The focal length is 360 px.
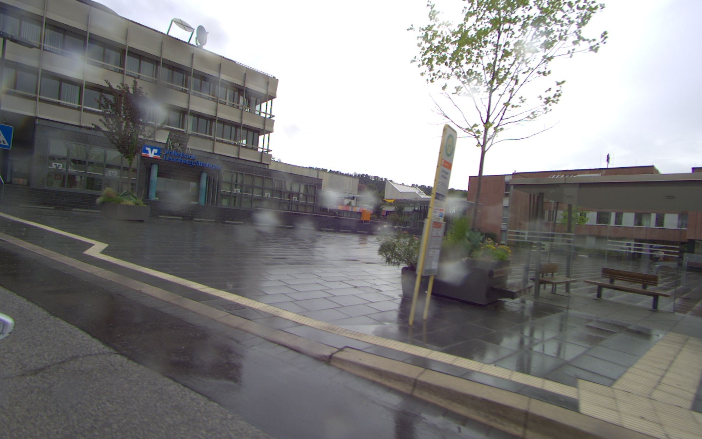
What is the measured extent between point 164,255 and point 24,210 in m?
12.9

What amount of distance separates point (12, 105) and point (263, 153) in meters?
18.8

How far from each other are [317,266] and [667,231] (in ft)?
165

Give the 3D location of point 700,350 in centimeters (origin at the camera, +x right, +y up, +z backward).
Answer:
(549, -183, -568)

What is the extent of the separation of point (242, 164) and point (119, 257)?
80.1ft

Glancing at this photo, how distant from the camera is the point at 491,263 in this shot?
7269 mm

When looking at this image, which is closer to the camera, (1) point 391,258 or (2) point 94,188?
(1) point 391,258

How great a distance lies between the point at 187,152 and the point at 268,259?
2375 centimetres

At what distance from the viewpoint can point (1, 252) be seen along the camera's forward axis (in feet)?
25.3

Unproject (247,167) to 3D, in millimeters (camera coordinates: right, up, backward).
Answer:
(-9325, 5330, -32021)

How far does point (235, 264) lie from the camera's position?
9.27m

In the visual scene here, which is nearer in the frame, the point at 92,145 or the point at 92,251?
the point at 92,251

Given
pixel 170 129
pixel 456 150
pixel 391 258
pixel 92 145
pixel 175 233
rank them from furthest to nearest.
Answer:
pixel 170 129 > pixel 92 145 > pixel 175 233 > pixel 391 258 > pixel 456 150

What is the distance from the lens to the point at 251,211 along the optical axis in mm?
27009

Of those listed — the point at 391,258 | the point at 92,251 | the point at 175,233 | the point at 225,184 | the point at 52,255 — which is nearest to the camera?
the point at 391,258

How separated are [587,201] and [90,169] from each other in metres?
28.4

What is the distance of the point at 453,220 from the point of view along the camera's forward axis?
862 centimetres

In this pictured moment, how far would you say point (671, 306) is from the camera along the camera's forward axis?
9070 mm

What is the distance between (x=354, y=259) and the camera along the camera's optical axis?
13.2 metres

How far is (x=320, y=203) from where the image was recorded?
3767 centimetres

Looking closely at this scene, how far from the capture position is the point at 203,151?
33.2 m

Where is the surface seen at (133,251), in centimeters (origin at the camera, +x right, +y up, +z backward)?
(-580, -56, -955)
